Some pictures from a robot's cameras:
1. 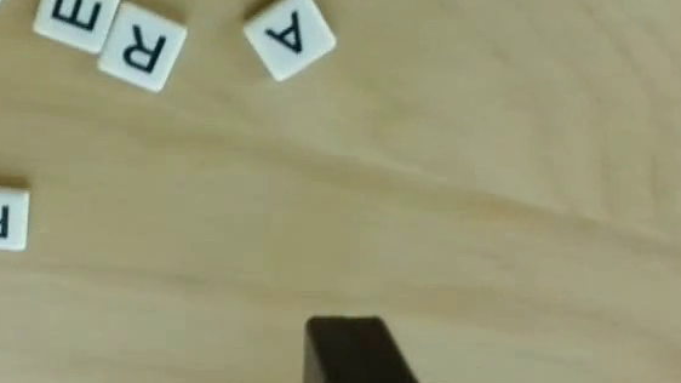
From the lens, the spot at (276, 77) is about 0.24 m away.
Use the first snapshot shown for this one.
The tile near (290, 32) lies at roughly 0.24 m from the camera.
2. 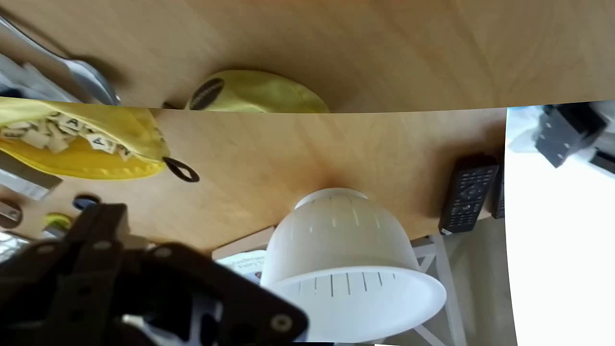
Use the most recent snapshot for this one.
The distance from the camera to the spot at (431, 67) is 0.35 m.
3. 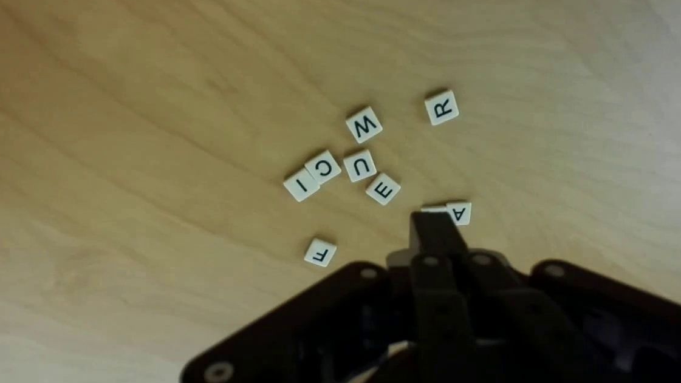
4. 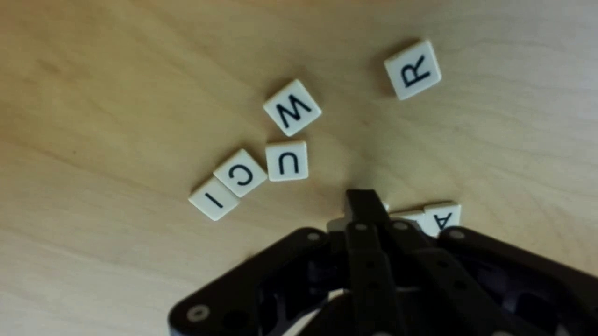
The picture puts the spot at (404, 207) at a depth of 0.18 m.
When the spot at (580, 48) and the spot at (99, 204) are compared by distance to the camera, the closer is the spot at (580, 48).
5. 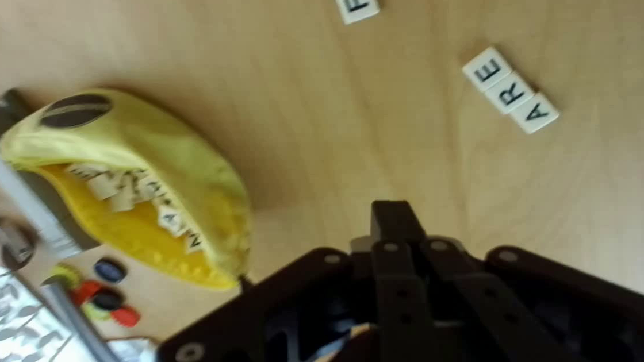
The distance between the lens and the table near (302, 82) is 0.25 m.
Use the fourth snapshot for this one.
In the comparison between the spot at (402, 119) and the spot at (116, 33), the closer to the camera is the spot at (116, 33).
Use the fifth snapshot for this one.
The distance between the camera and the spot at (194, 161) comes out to 0.28 m.
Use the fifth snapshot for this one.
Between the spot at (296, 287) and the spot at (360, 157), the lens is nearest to the spot at (296, 287).
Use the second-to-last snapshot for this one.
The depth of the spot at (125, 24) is 0.13 m.
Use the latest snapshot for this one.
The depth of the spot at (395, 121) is 0.25 m.
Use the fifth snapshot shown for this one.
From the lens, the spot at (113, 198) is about 0.30 m away.
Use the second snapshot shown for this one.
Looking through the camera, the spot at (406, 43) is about 0.33 m away.
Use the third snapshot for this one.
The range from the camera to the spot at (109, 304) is 0.33 m.
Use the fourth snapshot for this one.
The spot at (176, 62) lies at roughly 0.14 m from the camera.
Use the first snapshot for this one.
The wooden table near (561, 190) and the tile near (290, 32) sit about 0.10 m from each other.
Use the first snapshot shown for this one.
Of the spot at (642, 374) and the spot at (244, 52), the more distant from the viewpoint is the spot at (642, 374).
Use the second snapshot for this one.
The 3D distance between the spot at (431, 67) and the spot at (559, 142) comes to 0.16 m.
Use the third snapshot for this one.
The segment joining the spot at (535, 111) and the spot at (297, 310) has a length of 0.26 m.
